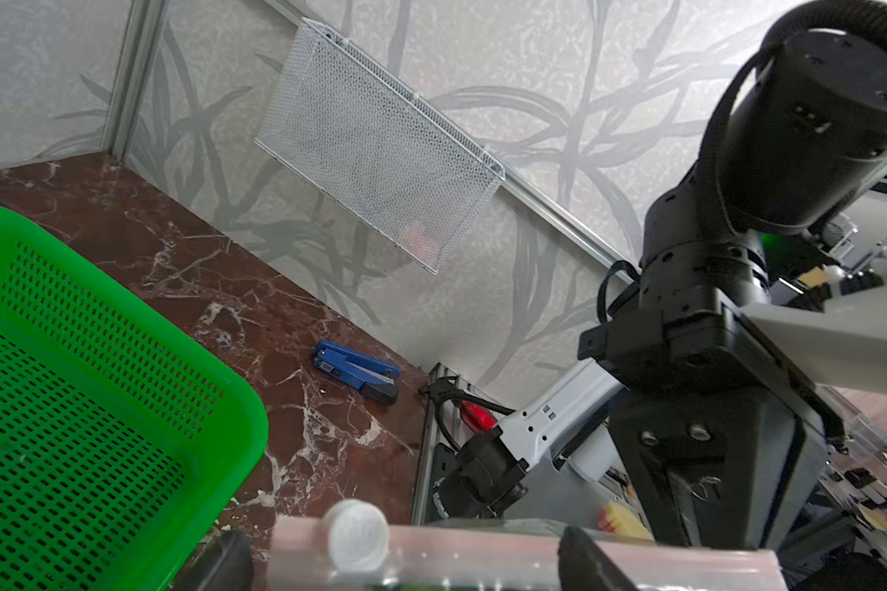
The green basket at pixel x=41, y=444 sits 43.3 cm from the gripper's fingertips.
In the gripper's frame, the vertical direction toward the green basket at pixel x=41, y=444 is down.
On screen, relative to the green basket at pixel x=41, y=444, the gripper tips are lower.
